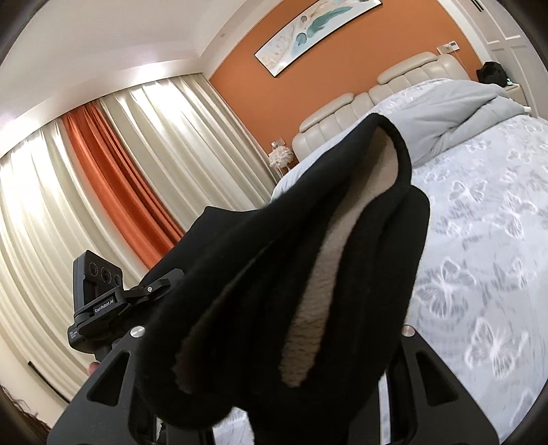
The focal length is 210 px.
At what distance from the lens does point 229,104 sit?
2241mm

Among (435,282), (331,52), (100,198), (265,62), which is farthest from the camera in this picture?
(265,62)

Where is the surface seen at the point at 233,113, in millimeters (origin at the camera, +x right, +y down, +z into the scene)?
(-466, -1294, 2266)

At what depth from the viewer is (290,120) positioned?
2001mm

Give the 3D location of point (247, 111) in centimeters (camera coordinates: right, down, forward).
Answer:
(-28.7, -126.4, 218.9)

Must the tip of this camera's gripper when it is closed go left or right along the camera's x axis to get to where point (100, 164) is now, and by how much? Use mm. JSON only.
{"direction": "left", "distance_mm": 1274}

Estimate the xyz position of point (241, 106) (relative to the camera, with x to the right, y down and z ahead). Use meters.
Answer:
(-0.368, -1.343, 2.192)

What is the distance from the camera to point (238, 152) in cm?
213.4

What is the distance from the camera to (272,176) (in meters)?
2.389

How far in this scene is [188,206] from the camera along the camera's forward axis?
5.174 feet

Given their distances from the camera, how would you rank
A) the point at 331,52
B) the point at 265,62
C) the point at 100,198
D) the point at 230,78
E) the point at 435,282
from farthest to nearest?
1. the point at 230,78
2. the point at 265,62
3. the point at 331,52
4. the point at 100,198
5. the point at 435,282

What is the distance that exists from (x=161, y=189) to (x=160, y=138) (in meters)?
0.502

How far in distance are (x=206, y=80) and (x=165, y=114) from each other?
903 millimetres

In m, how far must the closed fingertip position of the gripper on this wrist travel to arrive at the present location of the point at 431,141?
0.943

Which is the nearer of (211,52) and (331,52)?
(331,52)

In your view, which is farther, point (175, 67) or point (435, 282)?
point (175, 67)

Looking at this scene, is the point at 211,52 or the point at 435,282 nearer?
the point at 435,282

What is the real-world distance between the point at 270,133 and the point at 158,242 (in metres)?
1.636

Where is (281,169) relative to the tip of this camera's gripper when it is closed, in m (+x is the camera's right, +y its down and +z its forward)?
(0.089, -0.584, 2.067)

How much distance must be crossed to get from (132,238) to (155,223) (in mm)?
197

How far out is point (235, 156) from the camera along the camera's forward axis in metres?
2.081

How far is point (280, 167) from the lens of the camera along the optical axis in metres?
2.161

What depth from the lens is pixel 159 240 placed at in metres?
1.319

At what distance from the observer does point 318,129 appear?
1708 mm

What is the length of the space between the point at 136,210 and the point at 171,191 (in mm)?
335

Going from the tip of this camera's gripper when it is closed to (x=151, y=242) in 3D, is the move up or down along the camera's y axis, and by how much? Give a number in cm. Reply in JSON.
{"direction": "down", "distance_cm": 10.9}

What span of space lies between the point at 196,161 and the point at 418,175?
1686 mm
